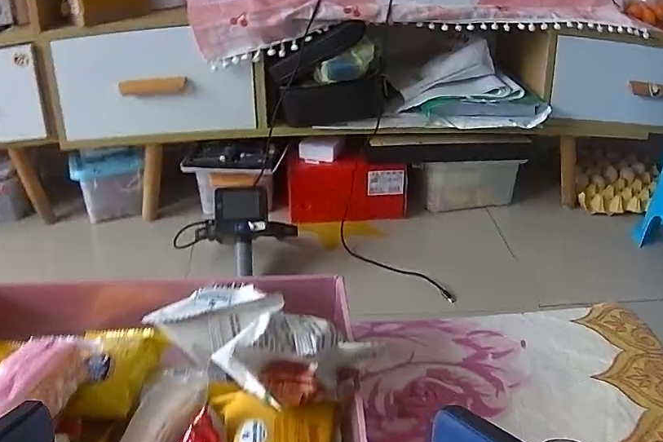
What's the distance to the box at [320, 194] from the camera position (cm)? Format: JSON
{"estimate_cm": 113.8}
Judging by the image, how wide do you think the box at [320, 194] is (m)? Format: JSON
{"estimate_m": 0.129}
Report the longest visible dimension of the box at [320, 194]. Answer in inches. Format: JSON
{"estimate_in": 9.0}
